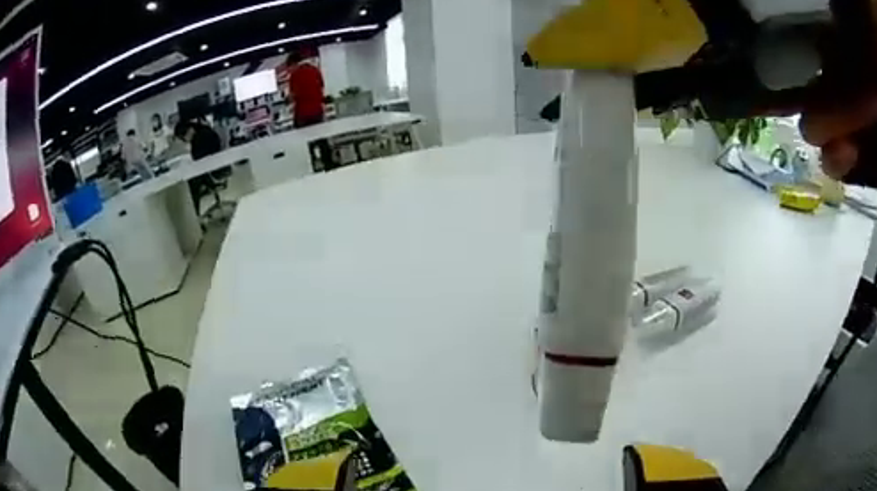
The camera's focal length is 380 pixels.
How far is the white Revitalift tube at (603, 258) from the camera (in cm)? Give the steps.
Real size ≈ 2.6 cm
Opposite edges: (546, 253), (635, 261)
Apparent size = √((635 - 546)² + (261 - 253)²) = 89 px
Depth = focal length · real size / apparent size = 380 · 2.6 / 89 = 11.1 cm
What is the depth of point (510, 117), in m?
2.98
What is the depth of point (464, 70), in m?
2.60
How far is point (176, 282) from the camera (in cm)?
202.6
